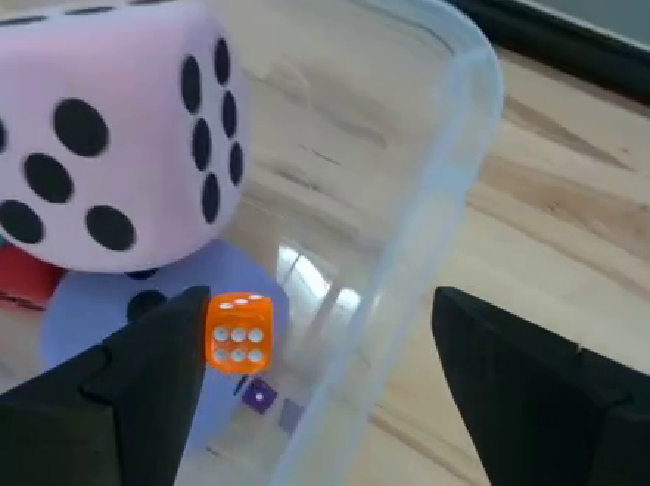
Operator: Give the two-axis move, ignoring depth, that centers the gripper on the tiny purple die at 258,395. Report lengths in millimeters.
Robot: 21 mm to the left; 116 mm down
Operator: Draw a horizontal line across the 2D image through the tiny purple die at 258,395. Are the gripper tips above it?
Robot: Yep
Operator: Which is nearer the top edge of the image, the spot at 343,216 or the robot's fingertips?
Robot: The spot at 343,216
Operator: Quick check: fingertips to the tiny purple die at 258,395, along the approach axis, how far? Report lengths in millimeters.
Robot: 106 mm
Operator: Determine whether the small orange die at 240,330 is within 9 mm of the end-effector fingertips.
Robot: Nope
